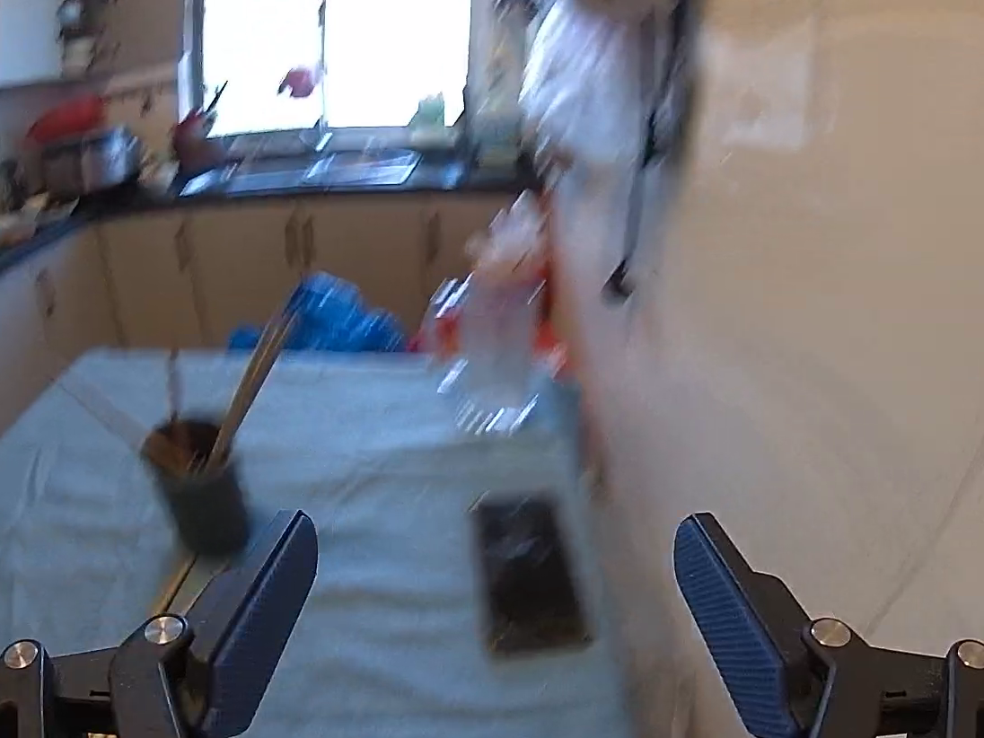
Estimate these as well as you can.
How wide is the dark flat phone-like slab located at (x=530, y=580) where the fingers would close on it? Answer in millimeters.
78 mm

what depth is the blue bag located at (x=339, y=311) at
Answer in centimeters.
103.2 cm

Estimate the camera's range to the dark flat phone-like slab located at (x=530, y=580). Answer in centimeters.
41.7 cm

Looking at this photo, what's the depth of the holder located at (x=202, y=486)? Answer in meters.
0.369 m

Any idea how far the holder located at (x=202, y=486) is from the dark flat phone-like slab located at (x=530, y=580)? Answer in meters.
0.265 m

